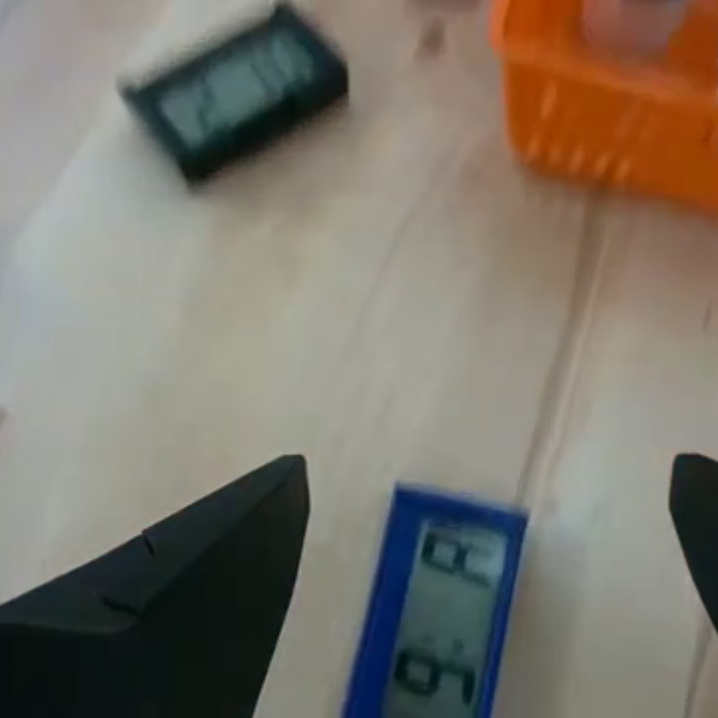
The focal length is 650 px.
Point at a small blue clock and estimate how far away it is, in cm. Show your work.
Position in the image: (425, 665)
Edges: (370, 599), (506, 628)
Span in pixels = √((506 - 370)² + (628 - 599)²) = 139 px
Physical span ≈ 3.5 cm
Depth = focal length · physical span / span in pixels = 650 · 3.5 / 139 = 16.4 cm
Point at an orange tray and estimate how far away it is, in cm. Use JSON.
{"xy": [621, 126], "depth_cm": 17.1}
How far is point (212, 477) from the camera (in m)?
0.175
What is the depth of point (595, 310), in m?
0.194
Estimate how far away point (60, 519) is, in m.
0.170
